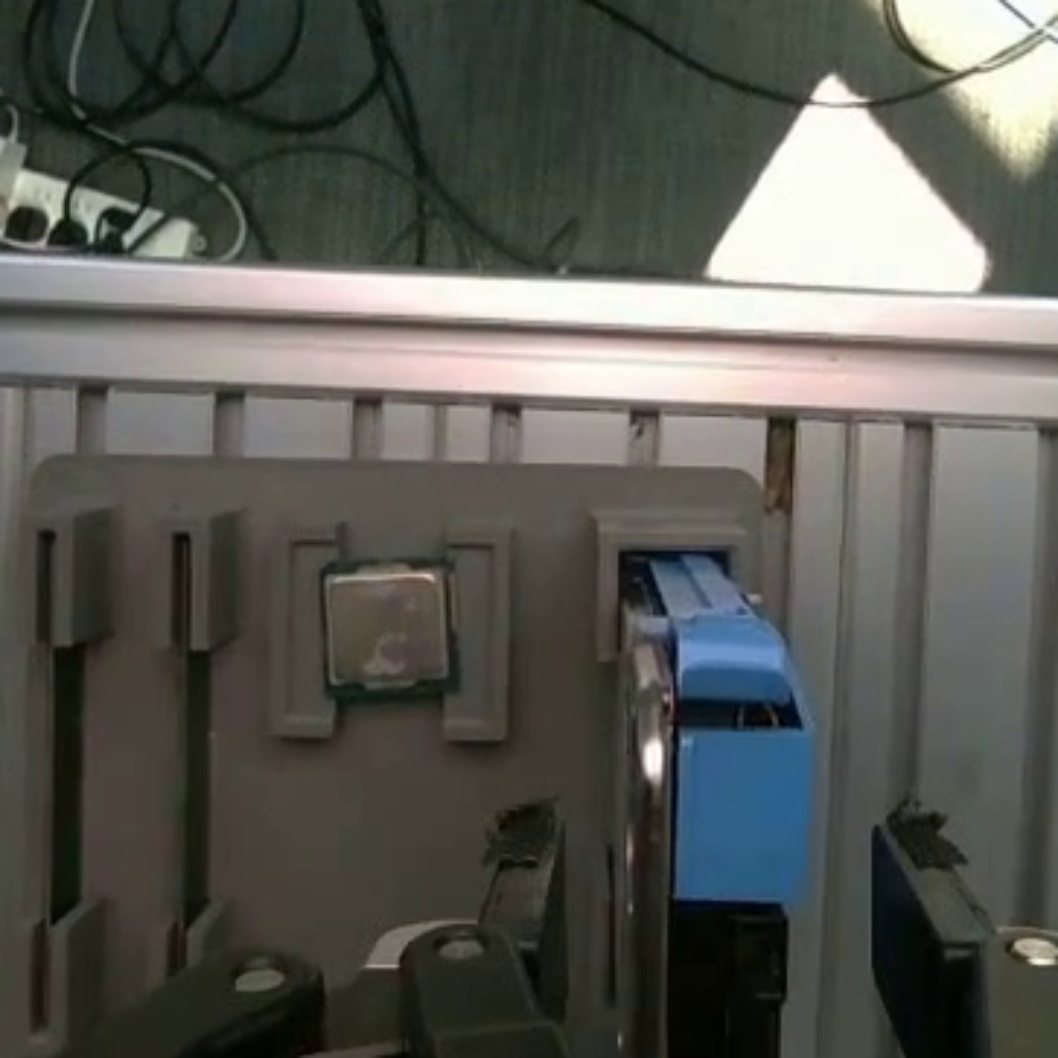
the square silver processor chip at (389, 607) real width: 3.3 cm
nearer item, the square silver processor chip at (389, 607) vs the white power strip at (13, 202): The square silver processor chip
